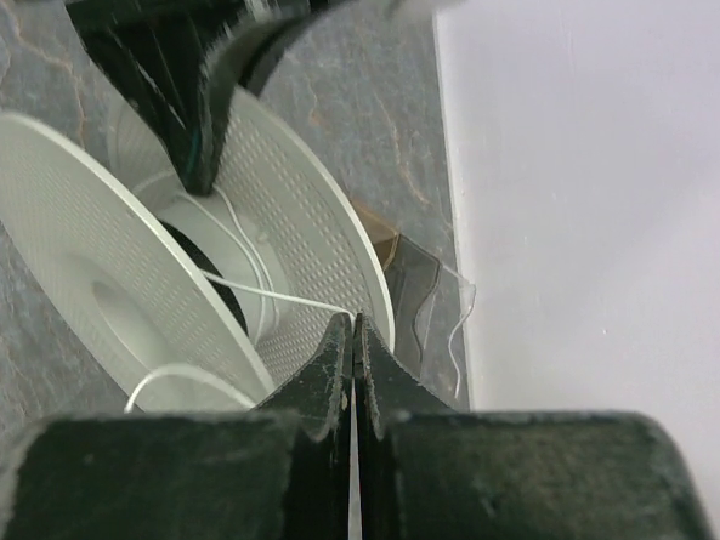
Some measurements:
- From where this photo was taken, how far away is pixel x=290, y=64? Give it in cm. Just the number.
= 57.4
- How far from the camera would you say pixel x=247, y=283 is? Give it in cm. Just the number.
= 21.0
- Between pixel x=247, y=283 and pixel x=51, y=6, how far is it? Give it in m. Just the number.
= 0.374
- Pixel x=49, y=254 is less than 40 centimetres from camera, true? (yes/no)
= yes
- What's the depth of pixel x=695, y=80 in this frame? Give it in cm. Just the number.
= 54.7
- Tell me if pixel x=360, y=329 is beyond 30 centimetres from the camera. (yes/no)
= no
